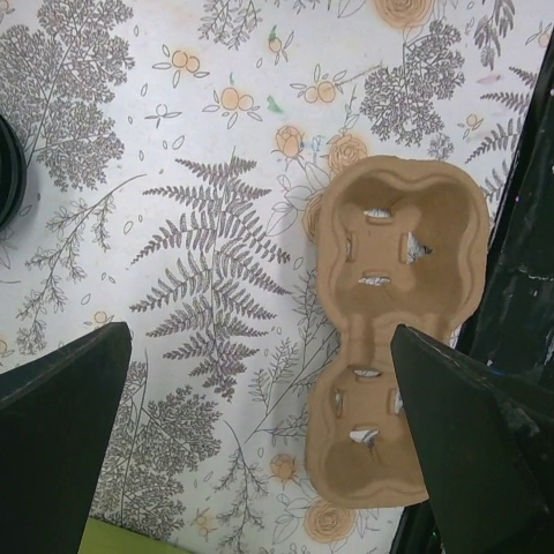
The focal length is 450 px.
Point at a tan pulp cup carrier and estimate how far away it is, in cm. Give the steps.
Location: (388, 202)
Edges: (397, 158), (397, 504)
Size in pixels = 504 - 158 = 346 px
Physical size ≈ 21.1 cm
Distance from the camera = focal length * physical size / size in pixels = 450 * 21.1 / 346 = 27.4 cm
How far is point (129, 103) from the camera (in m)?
0.266
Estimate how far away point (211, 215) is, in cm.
28.3
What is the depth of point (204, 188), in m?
0.280
